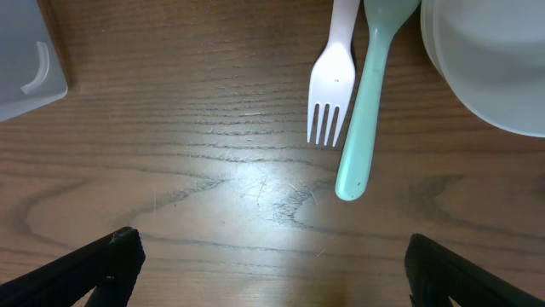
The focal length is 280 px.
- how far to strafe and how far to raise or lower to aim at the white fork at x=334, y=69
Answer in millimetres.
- right 36 mm; up 49 mm
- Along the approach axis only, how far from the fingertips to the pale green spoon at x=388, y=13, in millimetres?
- 90 mm
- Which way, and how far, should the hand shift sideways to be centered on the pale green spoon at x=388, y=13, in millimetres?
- right 62 mm
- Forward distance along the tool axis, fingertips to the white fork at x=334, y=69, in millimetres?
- 90 mm
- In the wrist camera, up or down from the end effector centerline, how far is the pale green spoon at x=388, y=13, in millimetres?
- up 78 mm
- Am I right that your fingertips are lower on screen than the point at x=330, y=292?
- no
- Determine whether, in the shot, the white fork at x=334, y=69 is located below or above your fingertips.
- above
